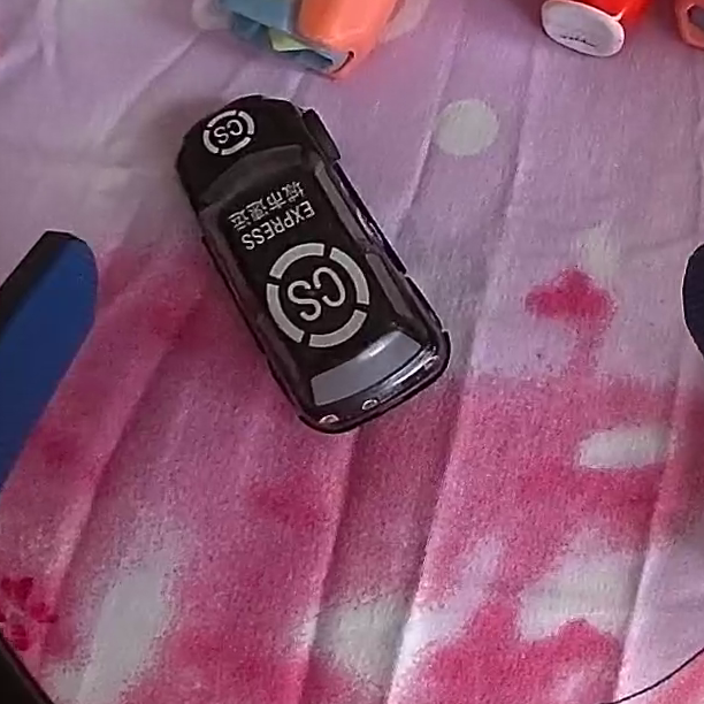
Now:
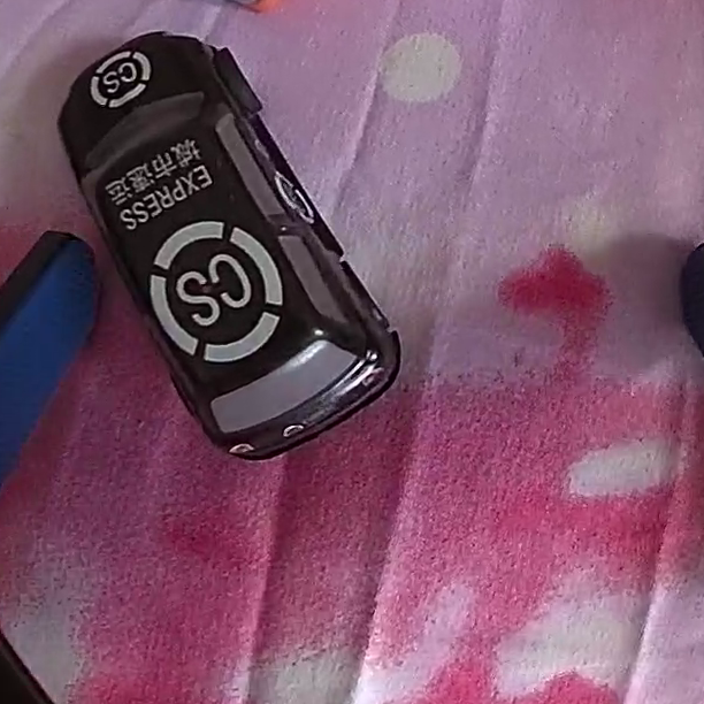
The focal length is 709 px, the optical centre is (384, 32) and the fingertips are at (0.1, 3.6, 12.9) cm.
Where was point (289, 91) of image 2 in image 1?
[359, 145]
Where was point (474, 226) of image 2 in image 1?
[506, 252]
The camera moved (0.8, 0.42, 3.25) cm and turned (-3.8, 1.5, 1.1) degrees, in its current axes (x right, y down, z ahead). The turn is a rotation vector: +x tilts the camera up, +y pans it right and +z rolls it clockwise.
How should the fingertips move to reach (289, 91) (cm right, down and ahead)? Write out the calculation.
Match in image 1: (359, 145)
Lens distortion: small
Corrected for the turn = (359, 145) rotated by (3.8, -1.5, -1.1) degrees = (342, 98)
Parallax in x = 342 − 289 = 53 px
Pixels from centre = 342 − 384 = -42 px
Depth = (focal length × move right − pixels from centre × move ahead) / parallax = (709 × 0.8 − (-42) × 3.25) / 53 = (567.2 − (-136.5)) / 53 = 703.7 / 53 = 13.3 cm
Right of the camera = (x − centre x) × depth / focal length = (289 − 384) × 13.3 / 709 = -1.8 cm
Down from the camera = (y − centre y) × depth / focal length = (91 − 32) × 13.3 / 709 = 1.1 cm
Offset = (right, down, depth) − fingertips = (-1.8, 1.1, 13.3) − (0.1, 3.6, 12.9) = (-1.9, -2.5, 0.4) cm
Would closing now pinch that exact spot? no
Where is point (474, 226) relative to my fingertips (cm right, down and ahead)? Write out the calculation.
Match in image 1: (506, 252)
Lens distortion: too large to triangulate
Estimated depth ≈ 11.3 cm
Right of the camera = (x − centre x) × depth / focal length = (474 − 384) × 11.3 / 709 = 1.4 cm
Down from the camera = (y − centre y) × depth / focal length = (226 − 32) × 11.3 / 709 = 3.1 cm
Offset = (right, down, depth) − fingertips = (1.4, 3.1, 11.3) − (0.1, 3.6, 12.9) = (1.3, -0.5, -1.6) cm
Would closing now pinch that exact spot? yes
